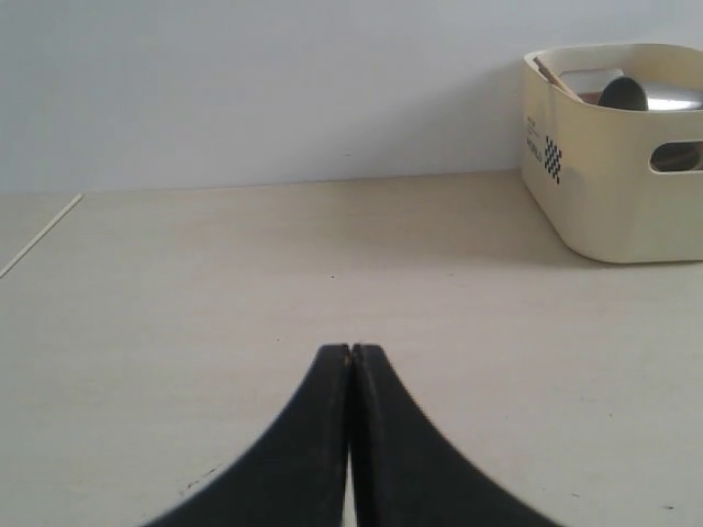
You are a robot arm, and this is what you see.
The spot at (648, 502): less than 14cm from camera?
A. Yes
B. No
B
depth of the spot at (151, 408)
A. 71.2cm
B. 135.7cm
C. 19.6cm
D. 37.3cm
D
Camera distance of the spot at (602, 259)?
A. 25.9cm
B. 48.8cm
B
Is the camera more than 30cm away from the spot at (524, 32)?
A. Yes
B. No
A
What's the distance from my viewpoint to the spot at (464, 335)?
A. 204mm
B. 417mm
B
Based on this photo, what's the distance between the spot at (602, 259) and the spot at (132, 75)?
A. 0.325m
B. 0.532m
B
